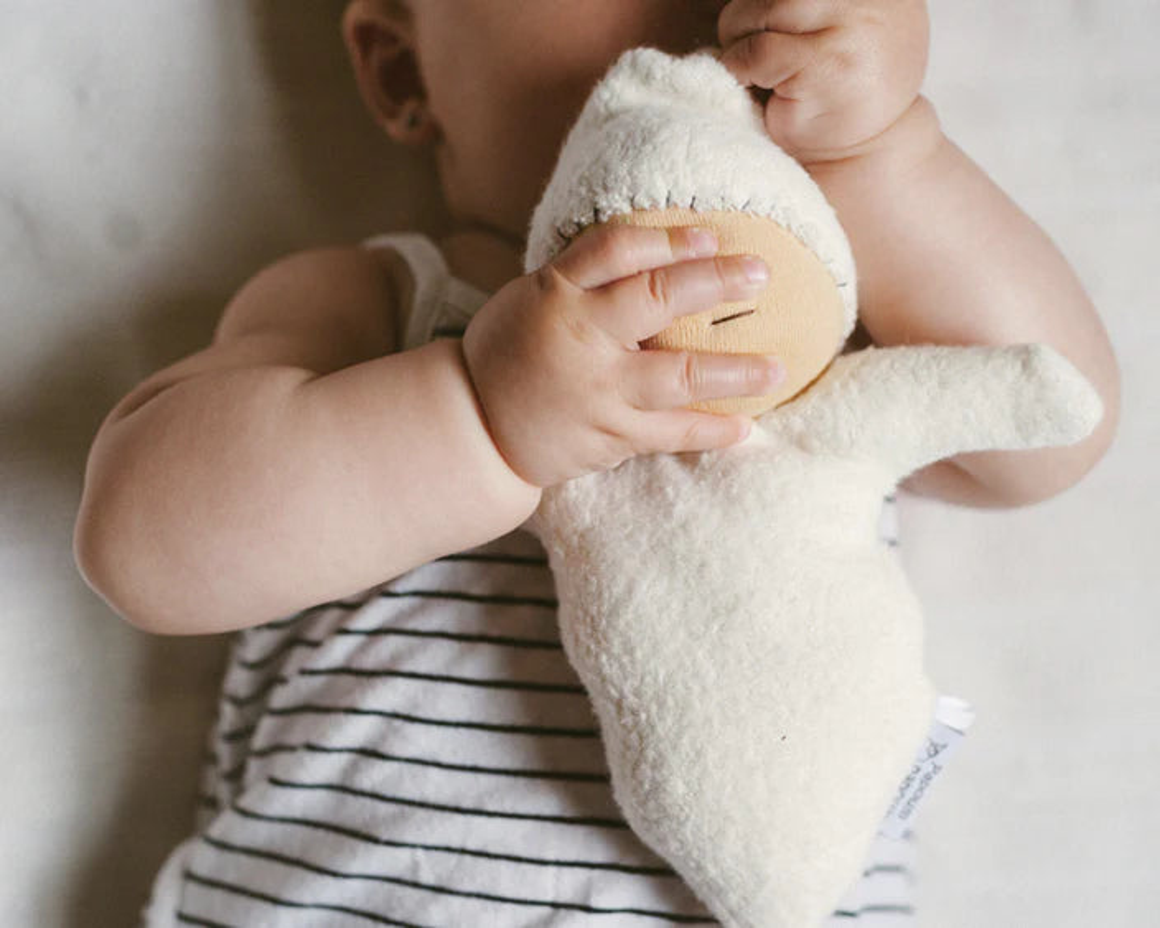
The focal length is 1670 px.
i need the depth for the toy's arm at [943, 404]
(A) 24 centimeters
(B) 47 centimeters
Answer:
(B) 47 centimeters
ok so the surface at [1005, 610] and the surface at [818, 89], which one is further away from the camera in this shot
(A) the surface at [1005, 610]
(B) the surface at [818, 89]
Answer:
(A) the surface at [1005, 610]
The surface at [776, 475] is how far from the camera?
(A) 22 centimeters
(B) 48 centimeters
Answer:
(B) 48 centimeters
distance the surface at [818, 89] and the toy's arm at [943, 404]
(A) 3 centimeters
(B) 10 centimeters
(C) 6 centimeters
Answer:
(B) 10 centimeters
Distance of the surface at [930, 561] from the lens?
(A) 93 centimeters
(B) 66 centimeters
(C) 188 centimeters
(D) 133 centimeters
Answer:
(B) 66 centimeters
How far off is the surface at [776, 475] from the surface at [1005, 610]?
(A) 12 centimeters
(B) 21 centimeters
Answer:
(B) 21 centimeters
